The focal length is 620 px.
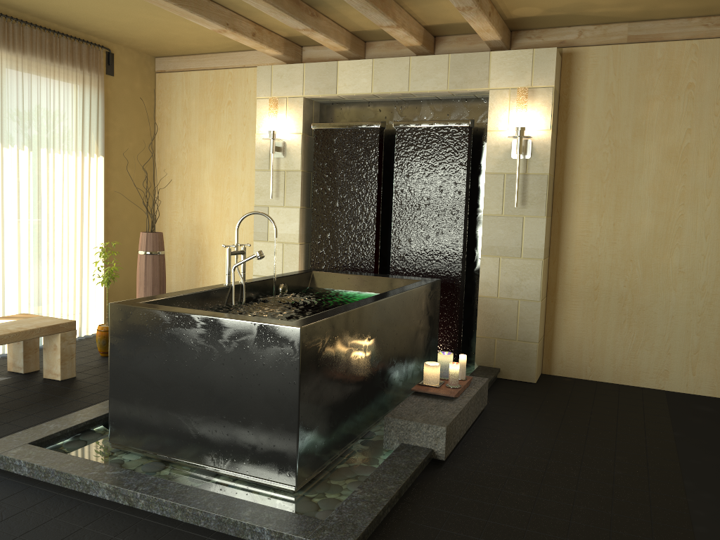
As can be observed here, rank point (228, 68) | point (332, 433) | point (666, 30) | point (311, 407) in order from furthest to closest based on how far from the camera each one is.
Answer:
1. point (228, 68)
2. point (666, 30)
3. point (332, 433)
4. point (311, 407)

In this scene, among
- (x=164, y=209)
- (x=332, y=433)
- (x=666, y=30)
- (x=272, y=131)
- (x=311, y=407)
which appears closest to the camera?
(x=311, y=407)

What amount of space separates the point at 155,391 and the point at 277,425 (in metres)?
0.68

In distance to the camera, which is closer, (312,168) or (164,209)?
(312,168)

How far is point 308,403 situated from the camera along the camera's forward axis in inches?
108

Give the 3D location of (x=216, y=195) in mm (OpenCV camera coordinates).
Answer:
(-1389, -625, 6021)

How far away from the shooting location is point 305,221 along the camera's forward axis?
17.7 ft

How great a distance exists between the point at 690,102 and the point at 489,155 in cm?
142

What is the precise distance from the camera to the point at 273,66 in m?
5.31

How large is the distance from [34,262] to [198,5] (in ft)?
8.12

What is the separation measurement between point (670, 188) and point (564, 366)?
1526mm

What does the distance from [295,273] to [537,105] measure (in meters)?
2.13

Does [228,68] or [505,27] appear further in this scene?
[228,68]

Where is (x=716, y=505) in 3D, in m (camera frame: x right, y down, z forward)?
(1.58, 1.09, 2.77)

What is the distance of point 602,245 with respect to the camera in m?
4.67

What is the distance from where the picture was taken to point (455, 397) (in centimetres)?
354

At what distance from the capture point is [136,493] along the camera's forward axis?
253 cm

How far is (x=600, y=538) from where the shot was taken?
246 cm

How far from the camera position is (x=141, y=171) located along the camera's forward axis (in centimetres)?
613

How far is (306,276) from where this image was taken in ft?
15.5

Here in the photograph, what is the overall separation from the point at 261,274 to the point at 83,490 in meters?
2.97

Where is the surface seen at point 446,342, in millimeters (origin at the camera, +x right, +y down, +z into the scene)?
(680, 638, 4881)

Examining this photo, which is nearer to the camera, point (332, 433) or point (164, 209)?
point (332, 433)
